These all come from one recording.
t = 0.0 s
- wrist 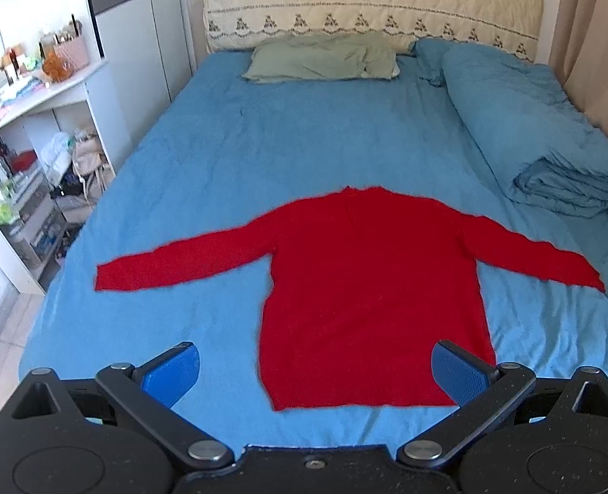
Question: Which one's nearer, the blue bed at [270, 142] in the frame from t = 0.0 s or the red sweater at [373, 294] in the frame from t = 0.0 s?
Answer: the red sweater

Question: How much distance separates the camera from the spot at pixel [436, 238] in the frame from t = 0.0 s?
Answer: 79.9 centimeters

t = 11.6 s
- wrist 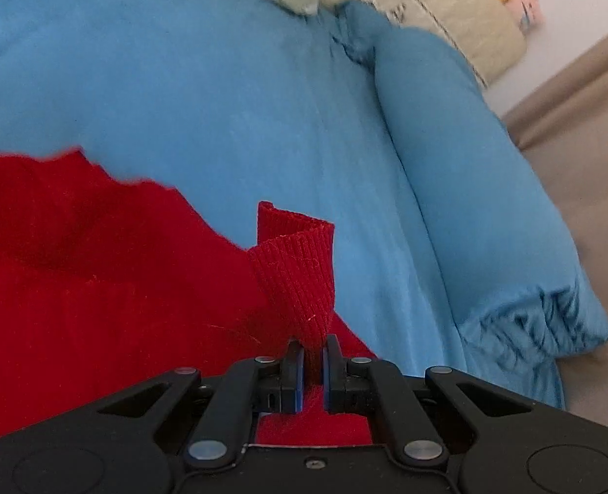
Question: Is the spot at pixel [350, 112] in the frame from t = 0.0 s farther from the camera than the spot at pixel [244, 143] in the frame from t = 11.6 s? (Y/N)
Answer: Y

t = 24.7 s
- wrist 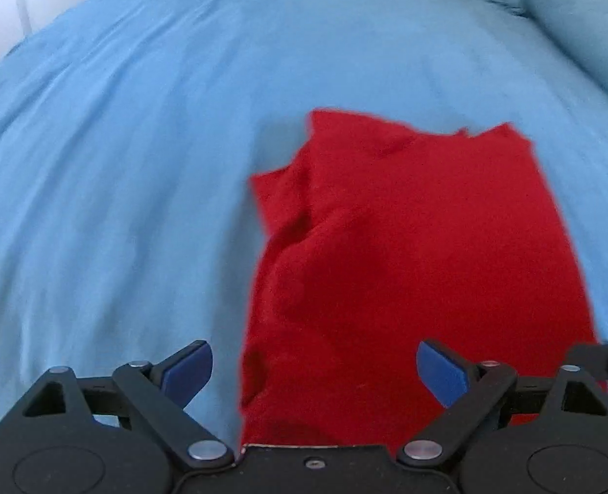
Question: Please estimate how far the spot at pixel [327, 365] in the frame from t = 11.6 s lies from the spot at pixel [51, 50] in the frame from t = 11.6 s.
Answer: 36.7 centimeters

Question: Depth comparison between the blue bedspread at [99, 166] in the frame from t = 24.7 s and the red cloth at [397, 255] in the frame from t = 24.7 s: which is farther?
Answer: the blue bedspread

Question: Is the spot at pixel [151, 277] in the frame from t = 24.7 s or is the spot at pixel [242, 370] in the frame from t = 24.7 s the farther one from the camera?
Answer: the spot at pixel [151, 277] in the frame from t = 24.7 s

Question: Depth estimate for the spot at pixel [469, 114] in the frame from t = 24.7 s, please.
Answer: 36.8 centimeters

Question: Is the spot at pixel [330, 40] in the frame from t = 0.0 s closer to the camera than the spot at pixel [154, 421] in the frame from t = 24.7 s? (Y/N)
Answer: N

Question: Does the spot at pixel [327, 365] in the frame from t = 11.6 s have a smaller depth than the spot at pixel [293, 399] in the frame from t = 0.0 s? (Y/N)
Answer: Y

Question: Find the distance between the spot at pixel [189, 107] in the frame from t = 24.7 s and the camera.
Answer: 33.1 centimeters

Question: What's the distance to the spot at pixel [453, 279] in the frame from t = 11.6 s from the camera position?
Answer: 43.6 centimeters

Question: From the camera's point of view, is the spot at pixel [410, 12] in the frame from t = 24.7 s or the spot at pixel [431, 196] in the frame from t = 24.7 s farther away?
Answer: the spot at pixel [410, 12] in the frame from t = 24.7 s

